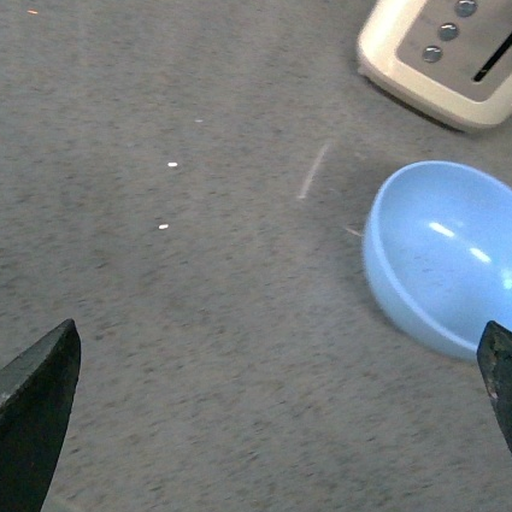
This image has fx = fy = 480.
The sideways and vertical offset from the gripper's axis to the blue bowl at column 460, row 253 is 159 mm right and 116 mm down.
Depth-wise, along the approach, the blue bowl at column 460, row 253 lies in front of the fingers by 219 mm.
